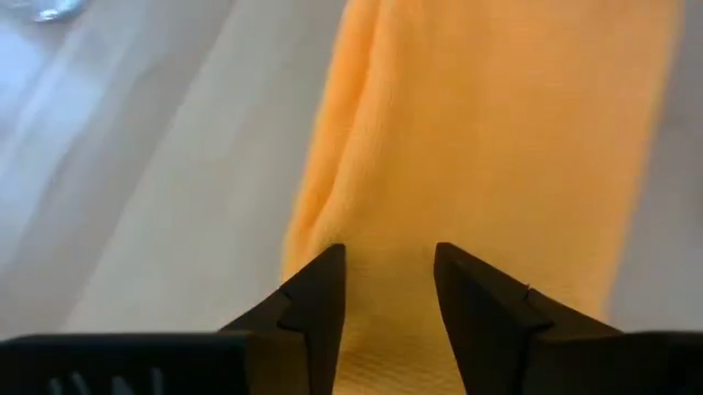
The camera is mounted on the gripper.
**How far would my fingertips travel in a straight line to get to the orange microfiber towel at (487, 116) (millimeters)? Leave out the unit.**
67

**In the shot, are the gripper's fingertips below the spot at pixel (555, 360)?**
no

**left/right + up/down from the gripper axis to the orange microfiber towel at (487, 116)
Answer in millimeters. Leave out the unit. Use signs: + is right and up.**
(38, 40)

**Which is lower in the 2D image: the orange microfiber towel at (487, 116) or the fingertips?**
the fingertips

